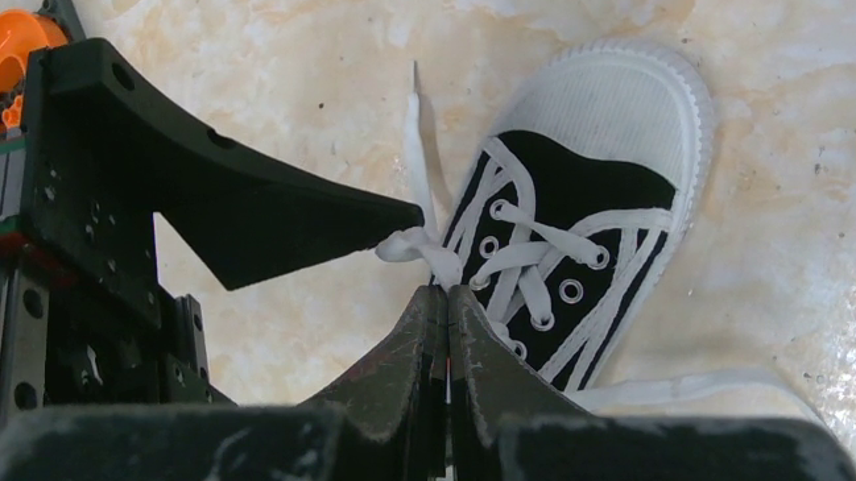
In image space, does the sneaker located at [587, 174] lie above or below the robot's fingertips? above
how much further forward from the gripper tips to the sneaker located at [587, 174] 2.7in
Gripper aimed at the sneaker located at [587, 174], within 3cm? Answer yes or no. no
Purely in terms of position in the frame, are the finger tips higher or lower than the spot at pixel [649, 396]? higher
